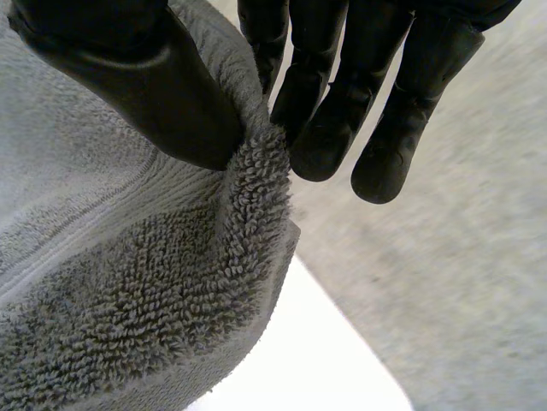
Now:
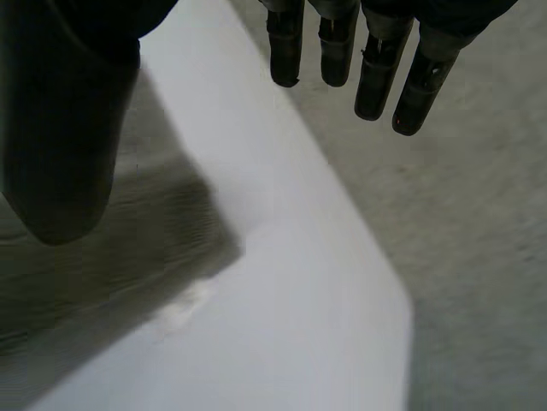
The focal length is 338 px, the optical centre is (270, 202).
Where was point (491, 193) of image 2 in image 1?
[459, 294]
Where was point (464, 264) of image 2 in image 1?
[454, 364]
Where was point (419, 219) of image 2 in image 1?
[402, 323]
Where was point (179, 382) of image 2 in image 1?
out of view
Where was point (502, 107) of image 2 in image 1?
[445, 220]
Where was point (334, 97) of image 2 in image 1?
[309, 222]
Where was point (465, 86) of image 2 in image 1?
[411, 206]
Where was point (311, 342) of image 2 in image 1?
out of view
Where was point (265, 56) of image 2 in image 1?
hidden
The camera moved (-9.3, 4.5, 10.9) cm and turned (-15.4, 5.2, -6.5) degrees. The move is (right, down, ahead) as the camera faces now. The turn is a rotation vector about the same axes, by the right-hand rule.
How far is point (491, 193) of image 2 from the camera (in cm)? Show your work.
Match in image 1: (459, 294)
Lens distortion: small
With the camera's turn undone = (459, 294) rotated by (15.4, -5.2, 6.5) degrees = (408, 216)
Parallax in x = 408 - 491 = -83 px
Pixels from centre = 408 - 270 = 138 px
Depth = (focal length * move right - pixels from centre * move ahead) / parallax = (338 * (-9.3) - 138 * 10.9) / (-83) = (-3143.4 - 1504.2) / (-83) = -4647.6 / (-83) = 56.0 cm
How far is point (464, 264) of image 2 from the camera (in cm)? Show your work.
Match in image 1: (454, 364)
Lens distortion: small
With the camera's turn undone = (454, 364) rotated by (15.4, -5.2, 6.5) degrees = (390, 274)
Parallax in x = 390 - 464 = -74 px
Pixels from centre = 390 - 270 = 120 px
Depth = (focal length * move right - pixels from centre * move ahead) / parallax = (338 * (-9.3) - 120 * 10.9) / (-74) = (-3143.4 - 1308) / (-74) = -4451.4 / (-74) = 60.2 cm
